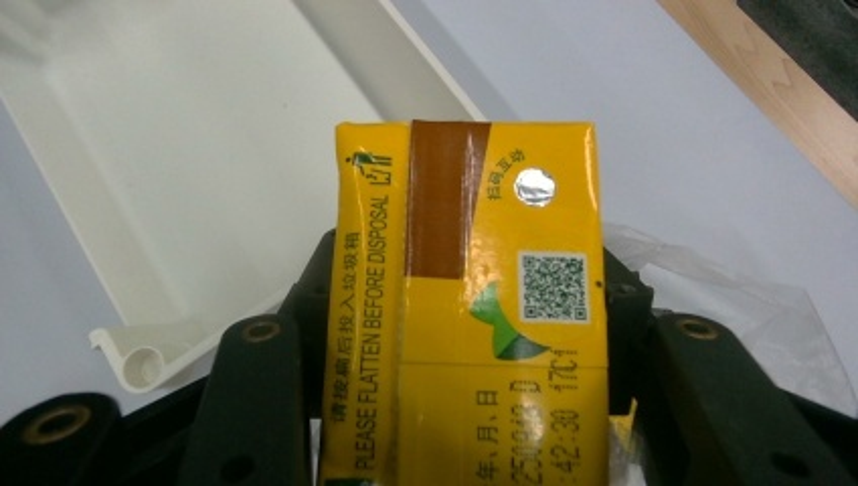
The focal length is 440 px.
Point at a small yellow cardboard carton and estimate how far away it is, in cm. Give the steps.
Pixel: (466, 371)
Edge pixels: (330, 303), (604, 303)
Size in the image = 604 - 330 = 274 px
True size ≈ 4.6 cm
Distance = focal length * true size / size in the image = 440 * 4.6 / 274 = 7.4 cm
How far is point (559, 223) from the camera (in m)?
0.07
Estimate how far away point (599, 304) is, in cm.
7.2
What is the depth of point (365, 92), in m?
0.29
